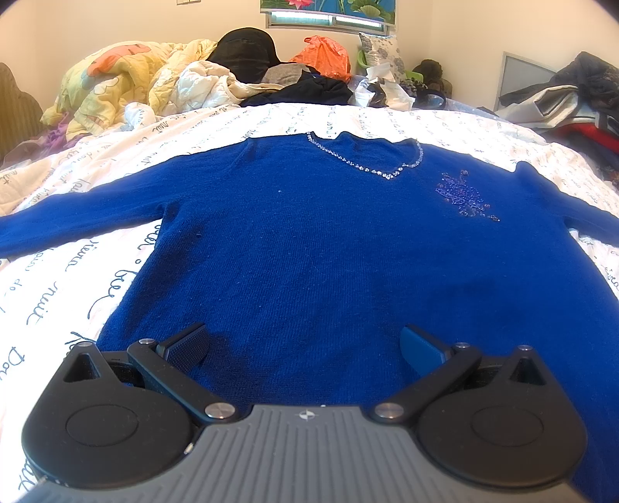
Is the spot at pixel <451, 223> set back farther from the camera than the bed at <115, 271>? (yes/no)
yes
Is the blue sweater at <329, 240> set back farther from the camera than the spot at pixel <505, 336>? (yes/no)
yes
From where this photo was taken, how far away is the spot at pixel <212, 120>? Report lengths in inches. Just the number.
21
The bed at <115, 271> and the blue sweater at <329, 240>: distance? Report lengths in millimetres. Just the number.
164
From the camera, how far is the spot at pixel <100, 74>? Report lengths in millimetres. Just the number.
545
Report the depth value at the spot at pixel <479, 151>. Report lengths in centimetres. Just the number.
42
